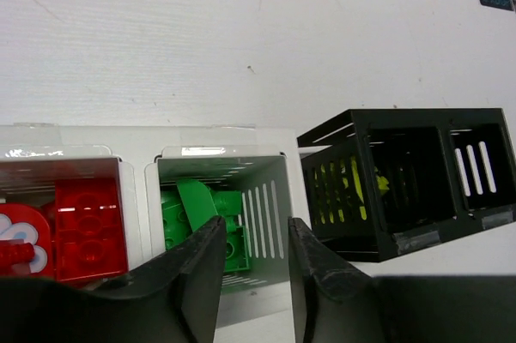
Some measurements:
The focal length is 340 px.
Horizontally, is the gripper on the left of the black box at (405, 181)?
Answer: yep
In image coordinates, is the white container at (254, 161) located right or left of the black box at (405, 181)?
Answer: left
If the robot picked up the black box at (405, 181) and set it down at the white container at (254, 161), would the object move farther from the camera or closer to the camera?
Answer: closer
